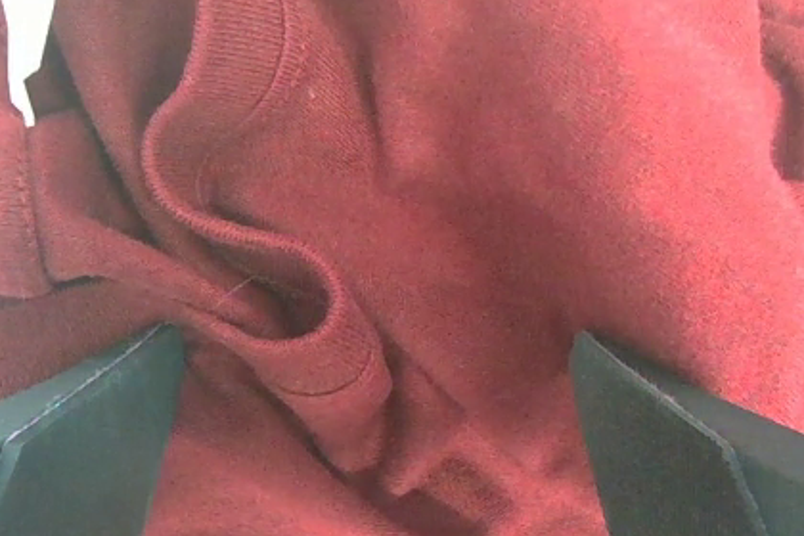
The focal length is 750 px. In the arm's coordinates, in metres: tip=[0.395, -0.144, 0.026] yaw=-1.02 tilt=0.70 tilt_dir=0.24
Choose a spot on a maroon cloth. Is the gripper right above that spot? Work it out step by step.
Maroon cloth: at (425, 85)
Going straight down, the gripper lands at: (368, 346)
Offset right in the picture ~ 0.005 m
Offset up in the picture ~ 0.051 m
Picture right, in the arm's axes = (cos(yaw), sin(yaw)) = (cos(-1.02), sin(-1.02)) = (0.523, -0.852)
Picture up, in the arm's axes = (-sin(yaw), cos(yaw)) = (0.852, 0.523)
Move = offset right * picture right + offset up * picture up = 0.005 * (0.523, -0.852) + 0.051 * (0.852, 0.523) = (0.046, 0.022) m
Target = tip + move = (0.395, -0.144) + (0.046, 0.022) = (0.441, -0.122) m
Length of the move = sqrt(0.046**2 + 0.022**2) = 0.051 m
Lined up (within 0.02 m)? 0.051 >= 0.02, so no
